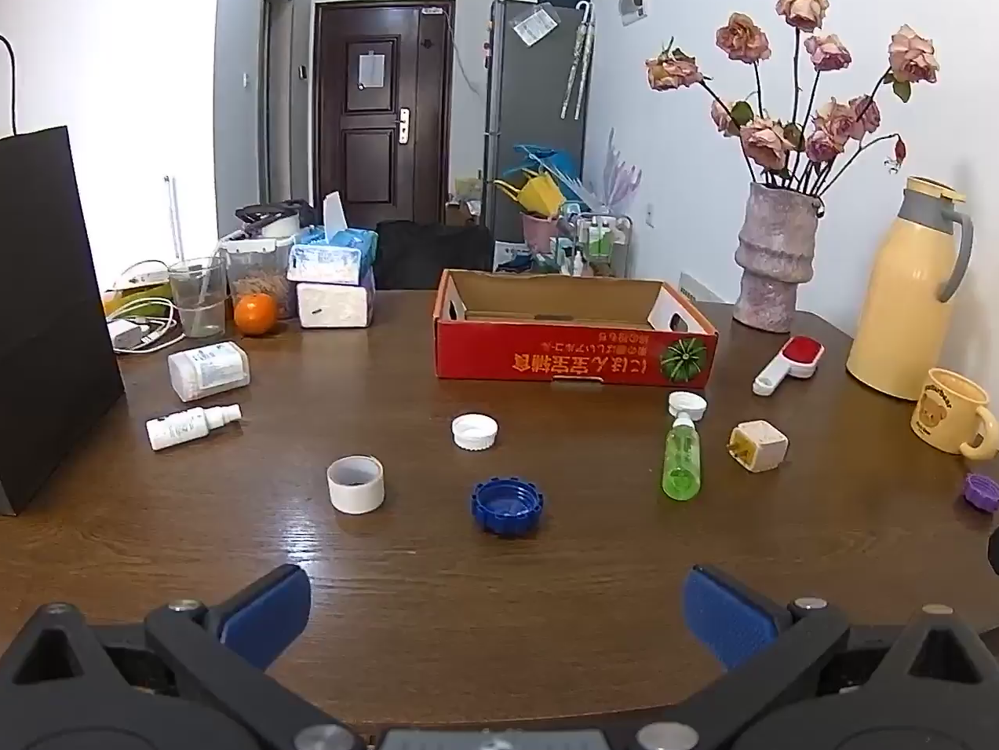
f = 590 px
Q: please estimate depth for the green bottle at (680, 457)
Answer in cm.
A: Roughly 49.2 centimetres.
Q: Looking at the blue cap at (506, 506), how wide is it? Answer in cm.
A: roughly 5.4 centimetres
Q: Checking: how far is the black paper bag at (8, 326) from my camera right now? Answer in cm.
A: I'd estimate 38.3 centimetres.
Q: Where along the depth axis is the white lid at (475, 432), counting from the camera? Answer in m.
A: 0.536 metres, roughly.
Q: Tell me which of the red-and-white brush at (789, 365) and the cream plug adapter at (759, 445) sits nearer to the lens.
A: It's the cream plug adapter.
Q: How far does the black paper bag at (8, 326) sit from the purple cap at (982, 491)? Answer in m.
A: It's about 0.967 metres.
